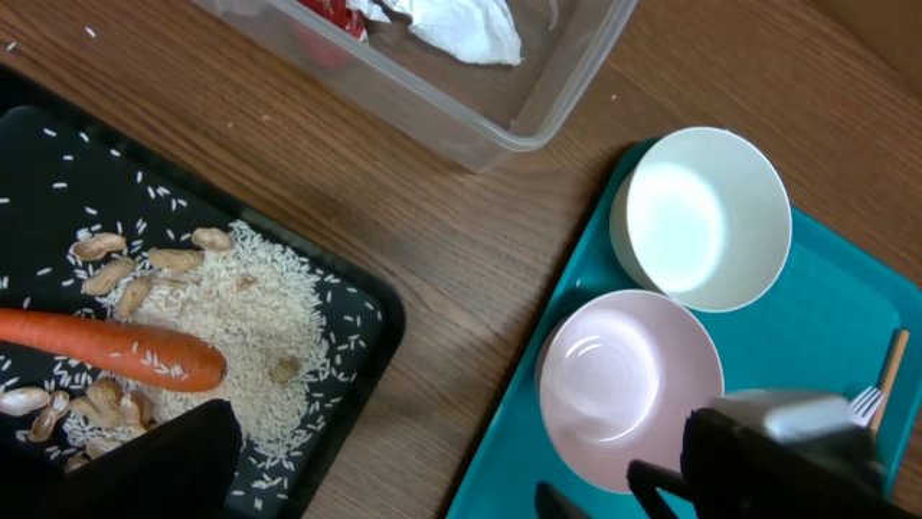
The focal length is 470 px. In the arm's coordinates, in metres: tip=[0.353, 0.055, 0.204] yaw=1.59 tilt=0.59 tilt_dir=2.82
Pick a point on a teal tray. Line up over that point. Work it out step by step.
Teal tray: pixel (804, 340)
Spot straight below the gripper: (391, 343)
Gap right in the picture ≈ 0.320 m
Gap up in the picture ≈ -0.002 m
Picture right, in the arm's axes = (cos(yaw), sin(yaw)) = (cos(1.59), sin(1.59)) = (-0.019, 1.000)
Picture up, in the arm's axes = (-sin(yaw), cos(yaw)) = (-1.000, -0.019)
Move = gap right * picture right + gap up * picture up = 0.320 * (-0.019, 1.000) + (-0.002) * (-1.000, -0.019) = (-0.004, 0.320) m
Target = tip + move = (0.353, 0.055) + (-0.004, 0.320) = (0.349, 0.375) m
Length of the move = sqrt((-0.004)^2 + 0.320^2) = 0.320 m
Lined up before moving (within 0.02 m)? 0.320 >= 0.02, so no
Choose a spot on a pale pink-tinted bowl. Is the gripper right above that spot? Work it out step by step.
Pale pink-tinted bowl: pixel (628, 372)
Spot straight below the gripper: (391, 343)
Gap right in the picture ≈ 0.163 m
Gap up in the picture ≈ -0.021 m
Picture right, in the arm's axes = (cos(yaw), sin(yaw)) = (cos(1.59), sin(1.59)) = (-0.019, 1.000)
Picture up, in the arm's axes = (-sin(yaw), cos(yaw)) = (-1.000, -0.019)
Move = gap right * picture right + gap up * picture up = 0.163 * (-0.019, 1.000) + (-0.021) * (-1.000, -0.019) = (0.018, 0.163) m
Target = tip + move = (0.353, 0.055) + (0.018, 0.163) = (0.371, 0.218) m
Length of the move = sqrt(0.018^2 + 0.163^2) = 0.164 m
Lined up (within 0.02 m)? 0.164 >= 0.02, so no
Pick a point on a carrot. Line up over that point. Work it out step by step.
Carrot: pixel (97, 343)
Spot straight below the gripper: (391, 343)
Gap right in the picture ≈ -0.159 m
Gap up in the picture ≈ 0.002 m
Picture right, in the arm's axes = (cos(yaw), sin(yaw)) = (cos(1.59), sin(1.59)) = (-0.019, 1.000)
Picture up, in the arm's axes = (-sin(yaw), cos(yaw)) = (-1.000, -0.019)
Move = gap right * picture right + gap up * picture up = -0.159 * (-0.019, 1.000) + 0.002 * (-1.000, -0.019) = (0.001, -0.159) m
Target = tip + move = (0.353, 0.055) + (0.001, -0.159) = (0.354, -0.104) m
Length of the move = sqrt(0.001^2 + (-0.159)^2) = 0.159 m
Lined up before moving (within 0.02 m)? 0.159 >= 0.02, so no
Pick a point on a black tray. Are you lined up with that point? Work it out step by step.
Black tray: pixel (43, 209)
Spot straight below the gripper: (391, 343)
Gap right in the picture ≈ -0.200 m
Gap up in the picture ≈ 0.077 m
Picture right, in the arm's axes = (cos(yaw), sin(yaw)) = (cos(1.59), sin(1.59)) = (-0.019, 1.000)
Picture up, in the arm's axes = (-sin(yaw), cos(yaw)) = (-1.000, -0.019)
Move = gap right * picture right + gap up * picture up = -0.200 * (-0.019, 1.000) + 0.077 * (-1.000, -0.019) = (-0.073, -0.201) m
Target = tip + move = (0.353, 0.055) + (-0.073, -0.201) = (0.280, -0.146) m
Length of the move = sqrt((-0.073)^2 + (-0.201)^2) = 0.214 m
Lined up (within 0.02 m)? 0.214 >= 0.02, so no
